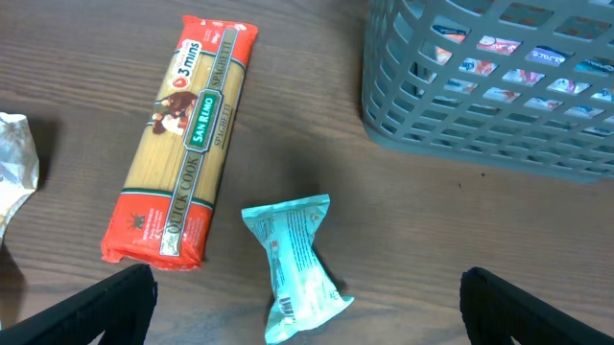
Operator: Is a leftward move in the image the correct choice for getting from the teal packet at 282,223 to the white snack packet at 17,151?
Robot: yes
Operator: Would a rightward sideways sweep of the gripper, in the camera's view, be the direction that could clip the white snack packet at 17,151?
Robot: no
